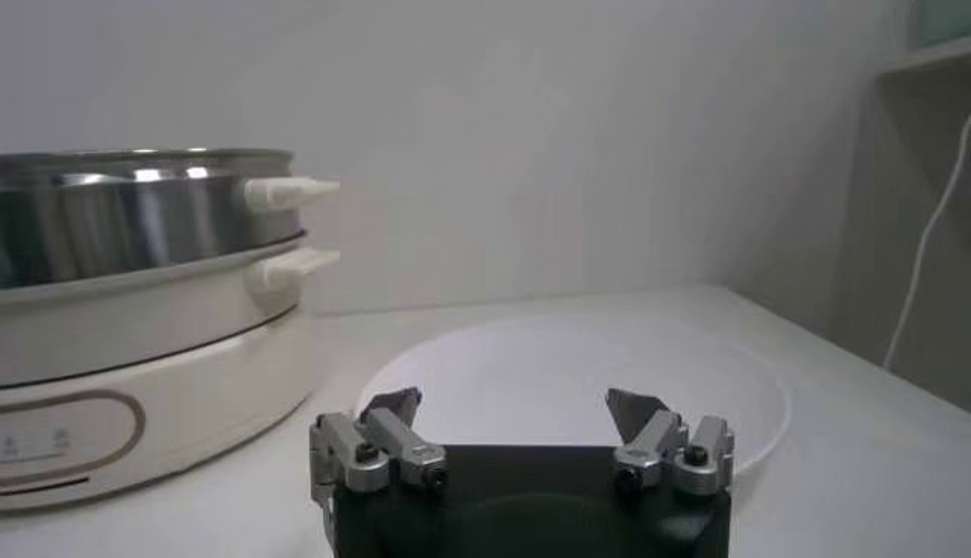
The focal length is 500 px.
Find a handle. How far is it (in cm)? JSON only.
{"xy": [284, 193], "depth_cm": 36.7}
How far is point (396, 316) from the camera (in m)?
0.708
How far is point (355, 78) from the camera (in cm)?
66.6
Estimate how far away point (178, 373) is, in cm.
33.6
